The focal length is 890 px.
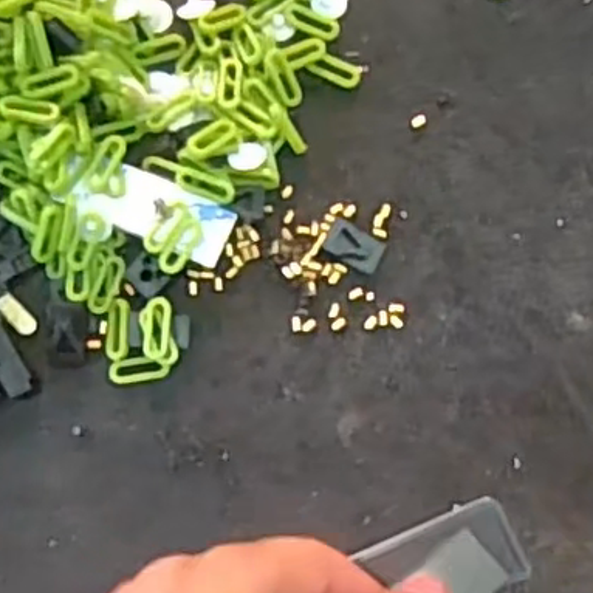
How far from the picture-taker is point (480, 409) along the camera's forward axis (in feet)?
0.934

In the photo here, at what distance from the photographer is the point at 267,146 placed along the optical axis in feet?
0.944

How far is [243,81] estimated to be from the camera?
28.9 centimetres

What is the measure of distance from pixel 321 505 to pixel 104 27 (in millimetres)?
169

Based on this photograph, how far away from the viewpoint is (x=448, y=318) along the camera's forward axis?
0.289m

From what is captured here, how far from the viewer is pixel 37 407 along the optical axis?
0.282 meters

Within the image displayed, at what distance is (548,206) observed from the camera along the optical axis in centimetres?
29.4

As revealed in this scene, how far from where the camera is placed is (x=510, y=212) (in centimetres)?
29.4

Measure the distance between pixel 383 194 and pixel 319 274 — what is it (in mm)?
34

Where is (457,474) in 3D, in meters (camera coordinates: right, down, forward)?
(0.050, 0.056, 0.282)

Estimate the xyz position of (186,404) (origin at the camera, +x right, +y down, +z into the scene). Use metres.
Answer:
(-0.036, 0.035, 0.285)

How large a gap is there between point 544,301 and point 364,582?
0.365ft

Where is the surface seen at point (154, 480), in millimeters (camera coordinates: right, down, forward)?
(-45, 58, 279)

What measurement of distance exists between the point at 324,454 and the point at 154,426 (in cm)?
5.5

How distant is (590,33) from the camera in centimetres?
30.3

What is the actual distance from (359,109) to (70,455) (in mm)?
148

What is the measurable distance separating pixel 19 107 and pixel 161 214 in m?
0.057

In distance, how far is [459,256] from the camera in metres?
0.292
